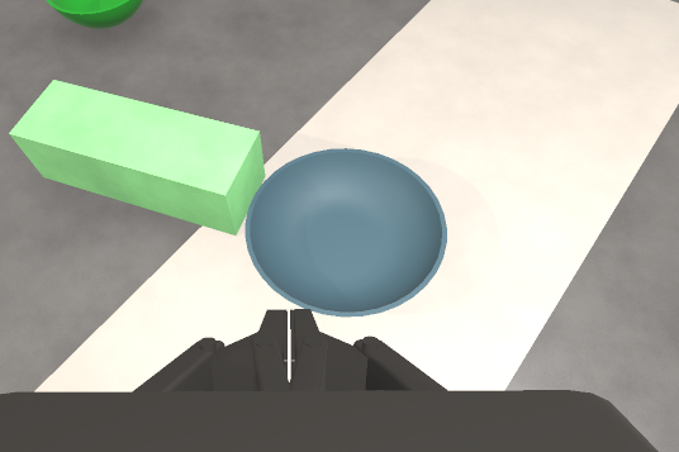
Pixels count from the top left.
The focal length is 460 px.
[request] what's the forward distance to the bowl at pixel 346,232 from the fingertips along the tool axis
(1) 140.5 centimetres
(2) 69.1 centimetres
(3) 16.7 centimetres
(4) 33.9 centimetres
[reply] 3
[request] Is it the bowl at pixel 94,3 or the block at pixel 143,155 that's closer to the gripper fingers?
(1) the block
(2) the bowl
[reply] 1
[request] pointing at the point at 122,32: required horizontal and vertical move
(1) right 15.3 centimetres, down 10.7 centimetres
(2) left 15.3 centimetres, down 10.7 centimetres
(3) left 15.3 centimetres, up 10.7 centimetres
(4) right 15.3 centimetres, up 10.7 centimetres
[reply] 3
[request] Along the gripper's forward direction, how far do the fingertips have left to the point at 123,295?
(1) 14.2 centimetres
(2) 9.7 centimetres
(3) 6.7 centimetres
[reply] 1
